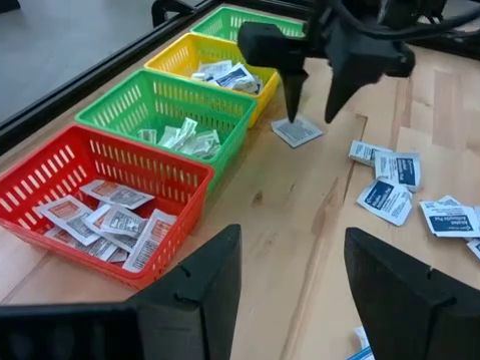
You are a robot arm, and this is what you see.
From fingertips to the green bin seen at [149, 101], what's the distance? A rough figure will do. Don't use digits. thirty-five centimetres
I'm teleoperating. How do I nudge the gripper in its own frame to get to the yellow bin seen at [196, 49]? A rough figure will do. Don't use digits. eleven centimetres to the left / eight centimetres up / forty centimetres forward
